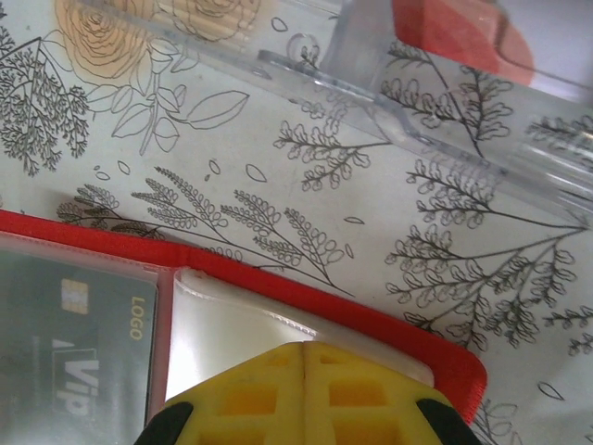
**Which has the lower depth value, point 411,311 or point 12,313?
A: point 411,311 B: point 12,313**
A

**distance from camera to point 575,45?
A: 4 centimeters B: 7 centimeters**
B

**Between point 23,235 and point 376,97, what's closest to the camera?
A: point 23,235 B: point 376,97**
B

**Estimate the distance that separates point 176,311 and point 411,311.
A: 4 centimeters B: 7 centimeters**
B

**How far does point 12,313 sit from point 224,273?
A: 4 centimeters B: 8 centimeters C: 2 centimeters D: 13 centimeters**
B

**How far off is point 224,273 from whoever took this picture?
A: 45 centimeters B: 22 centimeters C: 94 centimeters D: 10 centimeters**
D

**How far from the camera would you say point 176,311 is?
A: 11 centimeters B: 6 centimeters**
A

